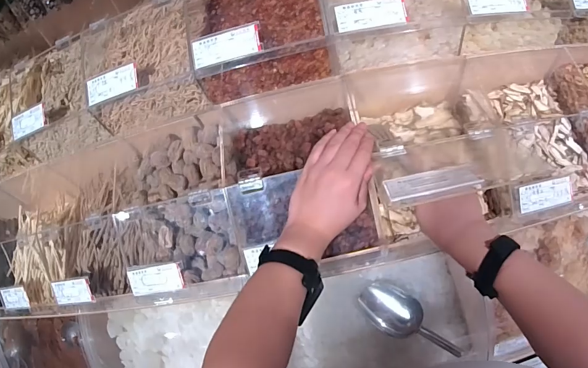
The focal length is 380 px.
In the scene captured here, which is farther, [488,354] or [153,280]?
[488,354]

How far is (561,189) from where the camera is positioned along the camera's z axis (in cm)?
44.8

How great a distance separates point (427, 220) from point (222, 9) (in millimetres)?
488

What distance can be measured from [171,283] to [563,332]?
490 millimetres

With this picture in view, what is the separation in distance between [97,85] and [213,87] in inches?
7.36

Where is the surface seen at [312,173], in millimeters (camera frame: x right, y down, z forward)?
(23, -12, 457)

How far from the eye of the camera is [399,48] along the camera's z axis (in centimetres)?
51.9

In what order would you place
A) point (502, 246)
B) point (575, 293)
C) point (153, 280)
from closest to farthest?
point (575, 293), point (502, 246), point (153, 280)

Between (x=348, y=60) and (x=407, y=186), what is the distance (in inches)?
9.47

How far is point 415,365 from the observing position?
703 millimetres

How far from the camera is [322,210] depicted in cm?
44.5

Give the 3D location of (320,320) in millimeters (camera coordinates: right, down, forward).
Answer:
(48, 291, 780)

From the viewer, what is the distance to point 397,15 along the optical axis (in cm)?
45.8

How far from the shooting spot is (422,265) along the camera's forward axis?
791 millimetres

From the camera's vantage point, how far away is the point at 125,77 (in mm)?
507

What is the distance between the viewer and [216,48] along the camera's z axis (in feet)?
1.604

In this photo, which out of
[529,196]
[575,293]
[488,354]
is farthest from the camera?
[488,354]

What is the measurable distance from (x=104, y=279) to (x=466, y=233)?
0.591m

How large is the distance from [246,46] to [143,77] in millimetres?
181

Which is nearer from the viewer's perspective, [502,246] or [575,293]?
[575,293]

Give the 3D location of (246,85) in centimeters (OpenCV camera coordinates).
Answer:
(-7.2, -14.3, 54.8)

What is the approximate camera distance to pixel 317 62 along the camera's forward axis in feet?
1.722

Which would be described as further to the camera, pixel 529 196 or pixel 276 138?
pixel 276 138
